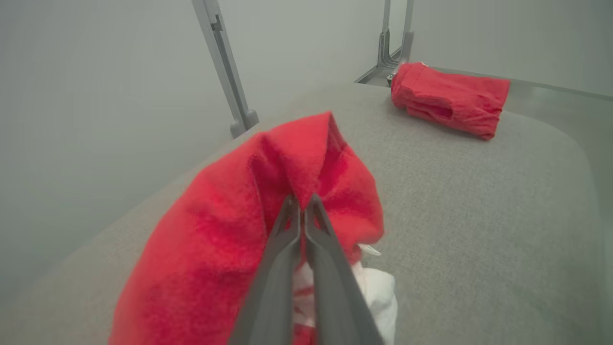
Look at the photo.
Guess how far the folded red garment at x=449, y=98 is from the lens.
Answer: Roughly 30.2 cm
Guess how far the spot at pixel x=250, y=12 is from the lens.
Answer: Roughly 60.7 cm
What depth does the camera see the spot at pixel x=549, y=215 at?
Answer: Roughly 23.5 cm
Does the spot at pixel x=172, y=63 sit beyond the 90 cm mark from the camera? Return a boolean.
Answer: False
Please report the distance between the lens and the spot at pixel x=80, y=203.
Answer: Roughly 48.2 cm
